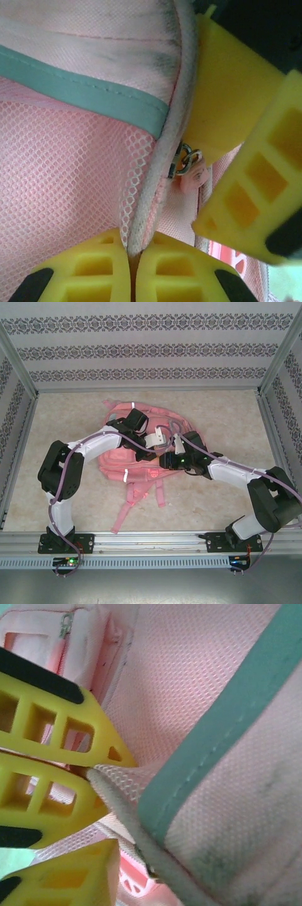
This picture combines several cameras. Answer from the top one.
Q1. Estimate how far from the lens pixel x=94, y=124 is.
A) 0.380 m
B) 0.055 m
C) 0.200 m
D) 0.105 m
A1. D

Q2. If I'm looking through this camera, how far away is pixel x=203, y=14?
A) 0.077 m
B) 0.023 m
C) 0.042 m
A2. A

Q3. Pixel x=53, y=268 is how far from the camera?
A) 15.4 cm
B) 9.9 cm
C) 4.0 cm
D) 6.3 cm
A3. D

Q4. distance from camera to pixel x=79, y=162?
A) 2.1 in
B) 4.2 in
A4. B

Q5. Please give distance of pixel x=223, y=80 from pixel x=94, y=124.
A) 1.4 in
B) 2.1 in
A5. B

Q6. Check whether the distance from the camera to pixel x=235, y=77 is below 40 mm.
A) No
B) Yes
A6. A

